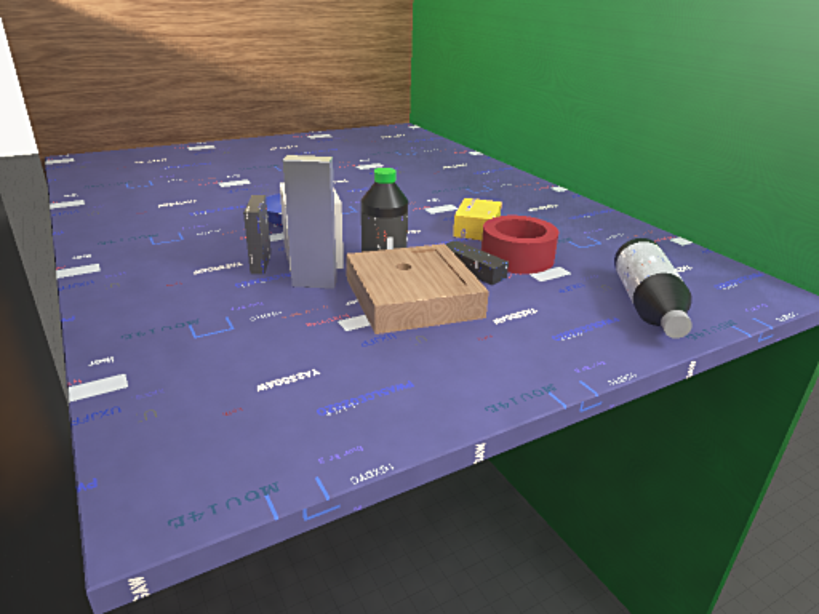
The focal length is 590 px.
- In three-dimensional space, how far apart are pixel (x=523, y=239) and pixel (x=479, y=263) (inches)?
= 3.1
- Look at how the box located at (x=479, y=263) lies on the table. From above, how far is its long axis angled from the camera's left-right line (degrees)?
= 46
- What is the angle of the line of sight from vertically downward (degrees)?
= 61
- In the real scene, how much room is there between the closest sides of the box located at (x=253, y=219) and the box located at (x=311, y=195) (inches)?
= 1.9
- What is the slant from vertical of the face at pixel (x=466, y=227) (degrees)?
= 0
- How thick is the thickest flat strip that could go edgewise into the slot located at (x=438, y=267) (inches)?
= 1.4
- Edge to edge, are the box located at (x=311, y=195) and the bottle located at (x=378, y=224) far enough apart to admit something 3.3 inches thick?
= No
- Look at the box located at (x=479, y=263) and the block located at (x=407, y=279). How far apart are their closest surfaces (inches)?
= 0.4
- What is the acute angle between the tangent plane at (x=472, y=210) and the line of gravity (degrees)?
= 88
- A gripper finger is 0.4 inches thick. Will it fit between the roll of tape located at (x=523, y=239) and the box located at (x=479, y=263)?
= Yes
